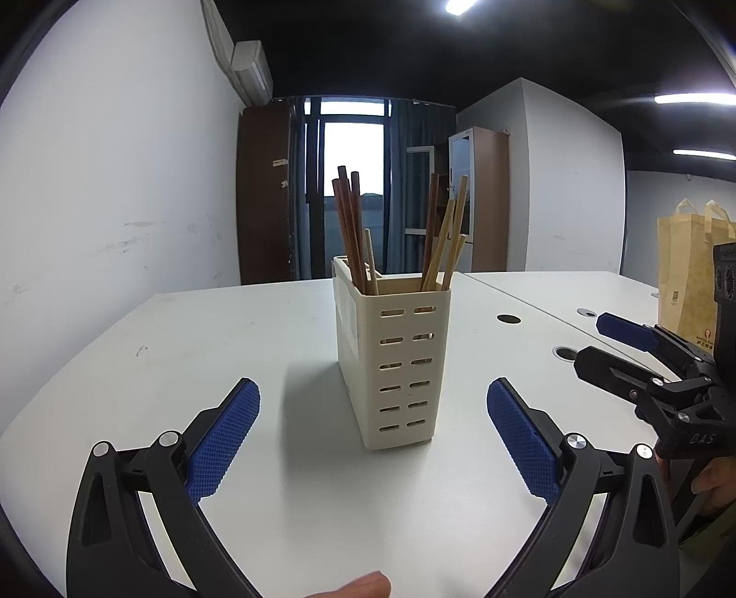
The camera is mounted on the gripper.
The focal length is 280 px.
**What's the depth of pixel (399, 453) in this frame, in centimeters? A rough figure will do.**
Approx. 24 centimeters.

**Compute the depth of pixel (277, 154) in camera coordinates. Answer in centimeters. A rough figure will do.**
Approx. 184 centimeters.

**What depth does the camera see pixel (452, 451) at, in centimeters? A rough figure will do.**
Approx. 23 centimeters.

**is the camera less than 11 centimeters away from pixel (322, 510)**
Nope.

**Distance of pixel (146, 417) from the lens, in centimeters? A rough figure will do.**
Approx. 24 centimeters.

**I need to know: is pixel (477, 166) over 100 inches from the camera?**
Nope.

